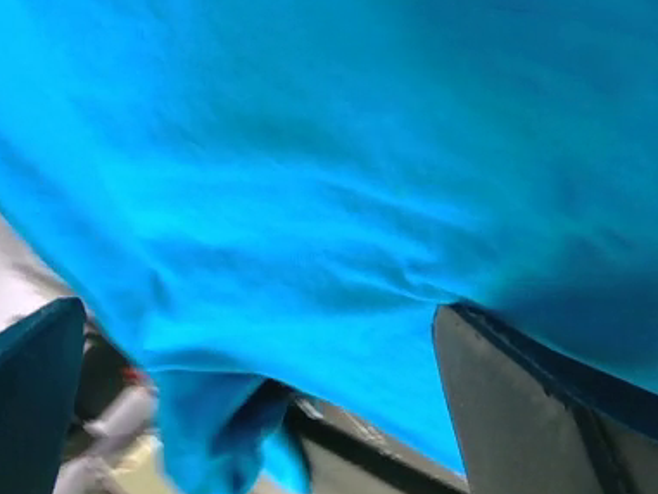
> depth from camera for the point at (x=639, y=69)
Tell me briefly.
The z-distance from the camera to the point at (x=639, y=69) is 3.2 inches.
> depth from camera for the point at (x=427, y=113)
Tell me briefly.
The z-distance from the camera to the point at (x=427, y=113) is 4.3 inches.
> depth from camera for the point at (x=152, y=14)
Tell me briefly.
The z-distance from the camera to the point at (x=152, y=14) is 5.4 inches.
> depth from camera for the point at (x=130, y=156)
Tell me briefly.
The z-distance from the camera to the point at (x=130, y=156) is 7.6 inches.
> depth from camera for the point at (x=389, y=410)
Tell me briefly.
The z-distance from the camera to the point at (x=389, y=410) is 8.9 inches.
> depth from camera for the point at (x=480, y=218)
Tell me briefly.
The z-distance from the camera to the point at (x=480, y=218) is 4.7 inches.
